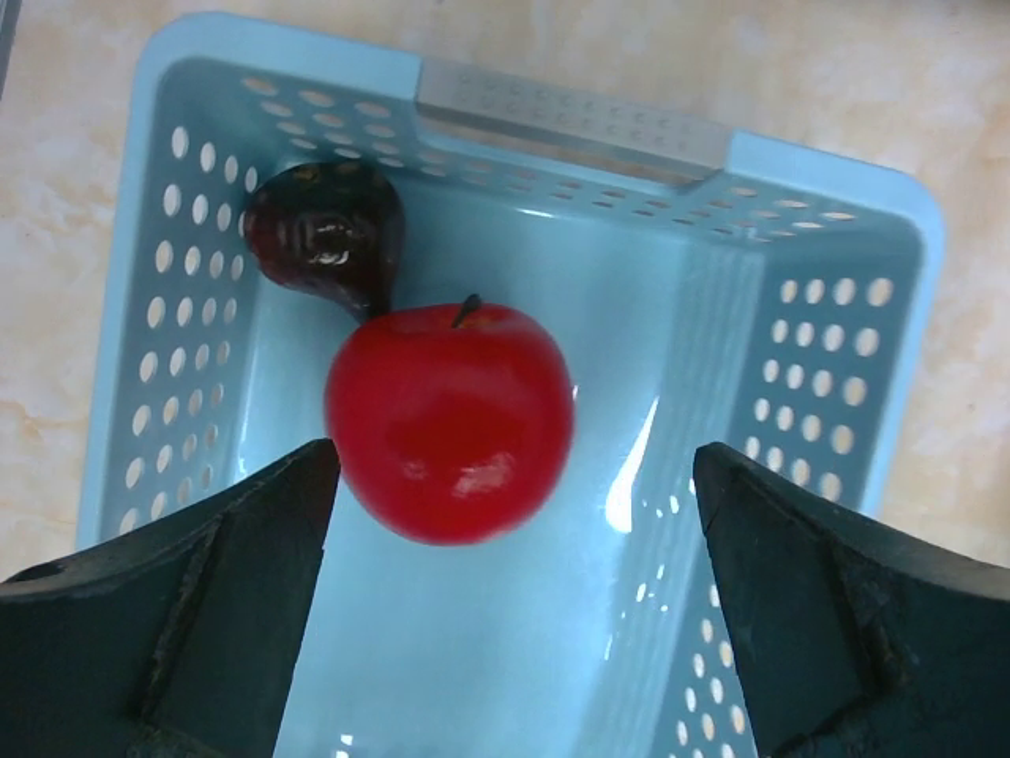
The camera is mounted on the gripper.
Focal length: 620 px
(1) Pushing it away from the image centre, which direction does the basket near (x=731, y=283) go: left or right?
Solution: right
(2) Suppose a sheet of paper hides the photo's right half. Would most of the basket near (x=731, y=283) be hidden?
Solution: yes
